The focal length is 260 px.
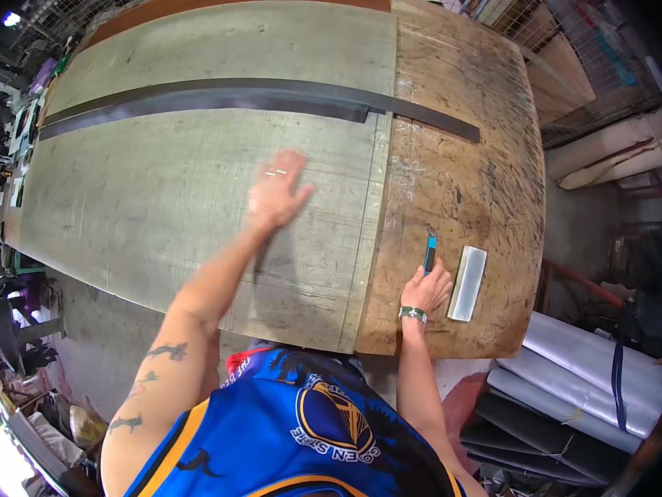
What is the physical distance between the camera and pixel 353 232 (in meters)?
0.542

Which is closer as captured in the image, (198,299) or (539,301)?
(198,299)

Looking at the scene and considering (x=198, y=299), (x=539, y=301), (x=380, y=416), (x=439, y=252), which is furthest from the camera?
(x=539, y=301)

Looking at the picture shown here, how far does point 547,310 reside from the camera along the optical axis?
1.390m

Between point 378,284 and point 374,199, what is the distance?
189mm

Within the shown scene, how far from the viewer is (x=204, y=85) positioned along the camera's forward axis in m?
0.525

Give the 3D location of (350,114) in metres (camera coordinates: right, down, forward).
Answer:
(0.049, -0.309, 0.528)

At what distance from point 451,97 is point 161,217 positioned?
0.842 metres

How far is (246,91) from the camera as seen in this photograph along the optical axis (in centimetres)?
52.3

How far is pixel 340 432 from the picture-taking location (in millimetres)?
198

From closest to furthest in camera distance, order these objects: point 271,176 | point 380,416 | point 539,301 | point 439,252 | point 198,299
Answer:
point 380,416, point 198,299, point 271,176, point 439,252, point 539,301

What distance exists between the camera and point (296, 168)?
0.519 m

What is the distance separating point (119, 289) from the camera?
0.511 meters

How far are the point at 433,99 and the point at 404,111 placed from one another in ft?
0.364

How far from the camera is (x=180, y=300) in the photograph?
31.2 centimetres

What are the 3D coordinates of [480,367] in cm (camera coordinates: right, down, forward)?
(111.9, 85.5, 148.6)

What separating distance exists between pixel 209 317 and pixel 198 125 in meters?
0.478

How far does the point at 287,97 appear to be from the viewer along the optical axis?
520 mm

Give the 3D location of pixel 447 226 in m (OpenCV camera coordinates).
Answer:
(0.286, -0.056, 0.577)

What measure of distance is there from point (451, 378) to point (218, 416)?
5.763ft

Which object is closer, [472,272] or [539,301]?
[472,272]

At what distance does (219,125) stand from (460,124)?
0.628 meters
